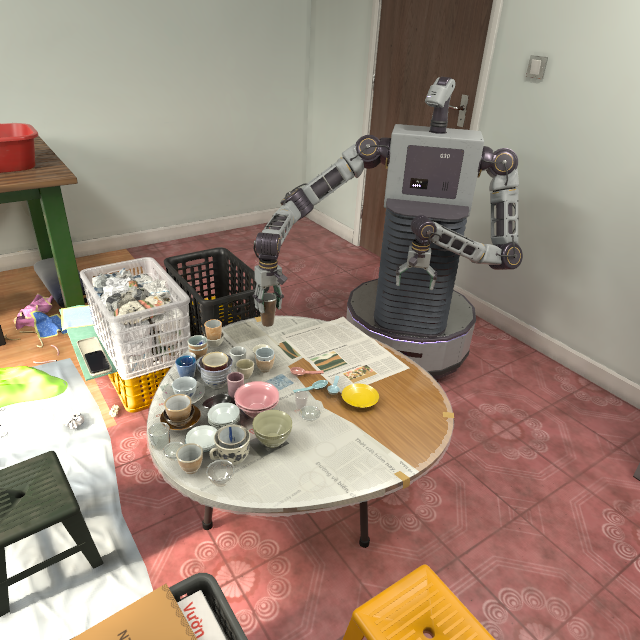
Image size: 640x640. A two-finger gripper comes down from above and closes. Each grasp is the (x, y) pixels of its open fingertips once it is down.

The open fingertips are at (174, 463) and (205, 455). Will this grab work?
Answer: Yes

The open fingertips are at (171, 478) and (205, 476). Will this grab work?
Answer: No

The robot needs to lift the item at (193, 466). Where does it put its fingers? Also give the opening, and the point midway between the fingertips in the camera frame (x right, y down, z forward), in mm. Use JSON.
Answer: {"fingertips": [[173, 464], [207, 458]], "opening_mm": 87, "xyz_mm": [-339, 369, 1377]}

